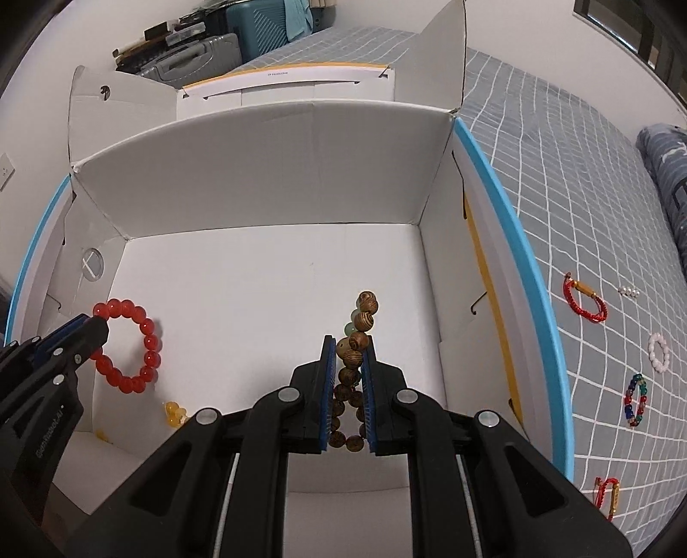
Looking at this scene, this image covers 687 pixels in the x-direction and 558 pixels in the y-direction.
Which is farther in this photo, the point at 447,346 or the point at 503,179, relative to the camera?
the point at 503,179

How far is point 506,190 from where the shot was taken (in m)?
0.29

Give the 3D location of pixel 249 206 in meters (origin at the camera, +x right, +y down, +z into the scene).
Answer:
(-0.087, -0.063, 0.211)

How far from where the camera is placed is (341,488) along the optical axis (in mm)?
139

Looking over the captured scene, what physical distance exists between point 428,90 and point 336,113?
0.360ft

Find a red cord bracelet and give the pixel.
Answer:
(586, 298)

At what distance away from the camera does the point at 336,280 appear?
21.2cm

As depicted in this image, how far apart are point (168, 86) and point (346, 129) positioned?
352mm

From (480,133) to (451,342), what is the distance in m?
0.41

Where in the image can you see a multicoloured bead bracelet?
[636, 399]

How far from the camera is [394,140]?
16.1 cm

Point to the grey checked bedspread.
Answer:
(580, 172)

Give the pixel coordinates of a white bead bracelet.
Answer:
[659, 352]

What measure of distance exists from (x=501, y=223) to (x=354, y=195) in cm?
12.9

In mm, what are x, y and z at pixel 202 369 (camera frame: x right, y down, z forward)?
(-113, 69, 172)

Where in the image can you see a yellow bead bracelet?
(174,414)

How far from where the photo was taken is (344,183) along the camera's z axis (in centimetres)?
19.7

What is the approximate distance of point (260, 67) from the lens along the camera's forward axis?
1.799ft

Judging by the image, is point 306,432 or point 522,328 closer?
point 306,432

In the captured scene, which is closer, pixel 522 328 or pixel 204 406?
pixel 522 328

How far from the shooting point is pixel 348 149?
16.8 centimetres

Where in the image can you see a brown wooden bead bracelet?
(359, 339)

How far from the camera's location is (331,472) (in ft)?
0.47
